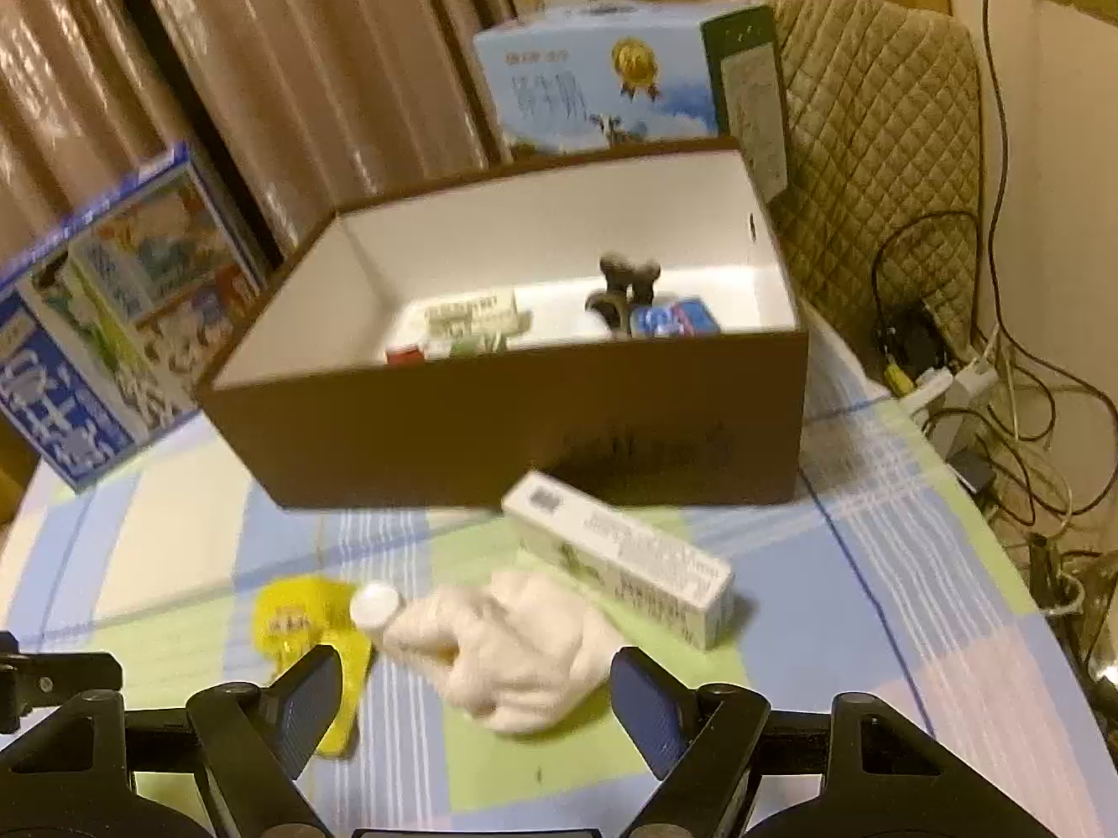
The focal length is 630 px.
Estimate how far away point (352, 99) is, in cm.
125.6
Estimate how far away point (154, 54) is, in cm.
108.1
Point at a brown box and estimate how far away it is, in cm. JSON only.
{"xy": [680, 418], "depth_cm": 28.6}
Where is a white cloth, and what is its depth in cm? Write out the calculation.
Pixel: (517, 648)
Opposite edges: (435, 589), (580, 700)
Size in the image = sqrt((580 - 435)^2 + (700 - 589)^2) = 183 px
Real size: about 8.1 cm
Distance = focal length * real size / size in the image = 630 * 8.1 / 183 = 27.9 cm
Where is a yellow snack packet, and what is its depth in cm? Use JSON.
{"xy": [298, 611], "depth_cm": 35.0}
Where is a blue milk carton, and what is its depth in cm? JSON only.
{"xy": [605, 73], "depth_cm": 43.8}
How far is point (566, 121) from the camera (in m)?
0.52
